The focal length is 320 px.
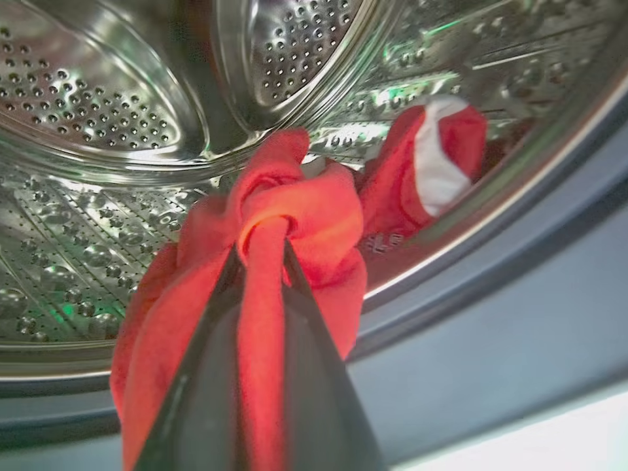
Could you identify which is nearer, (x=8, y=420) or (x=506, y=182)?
(x=8, y=420)

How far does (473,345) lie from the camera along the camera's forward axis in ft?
0.591

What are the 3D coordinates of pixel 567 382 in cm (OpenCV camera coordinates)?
(11.1, 6.5, 15.3)

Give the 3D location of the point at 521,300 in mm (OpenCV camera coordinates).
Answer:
(102, 32, 172)

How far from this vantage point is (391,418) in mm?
176

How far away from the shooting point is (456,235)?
213 mm

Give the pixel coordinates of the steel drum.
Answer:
(49, 99)

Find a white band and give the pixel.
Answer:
(436, 163)

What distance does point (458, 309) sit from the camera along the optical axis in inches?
7.57

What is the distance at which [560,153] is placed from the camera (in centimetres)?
18.3

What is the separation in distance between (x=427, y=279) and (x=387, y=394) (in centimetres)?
7.3

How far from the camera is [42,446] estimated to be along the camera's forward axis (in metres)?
0.121

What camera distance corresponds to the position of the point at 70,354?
0.510 feet

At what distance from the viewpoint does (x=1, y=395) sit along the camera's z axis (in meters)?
0.119

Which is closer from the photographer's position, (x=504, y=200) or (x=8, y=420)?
(x=8, y=420)

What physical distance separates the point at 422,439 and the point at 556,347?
77mm

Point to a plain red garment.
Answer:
(304, 223)

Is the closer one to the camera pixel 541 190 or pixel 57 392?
pixel 57 392

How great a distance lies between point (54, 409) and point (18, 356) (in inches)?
1.23
